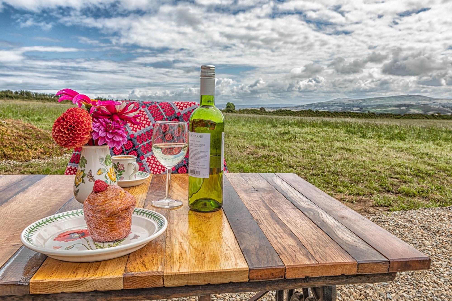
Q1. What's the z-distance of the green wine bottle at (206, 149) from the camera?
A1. It's about 91.4 cm away.

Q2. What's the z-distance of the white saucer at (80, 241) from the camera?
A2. It's about 82.1 cm away.

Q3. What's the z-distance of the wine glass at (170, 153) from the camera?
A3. It's about 94.9 cm away.

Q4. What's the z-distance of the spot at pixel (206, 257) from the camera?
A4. It's about 78.2 cm away.

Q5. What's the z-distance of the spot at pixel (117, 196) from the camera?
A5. It's about 79.6 cm away.

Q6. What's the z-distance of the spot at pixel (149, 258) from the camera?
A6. It's about 77.7 cm away.

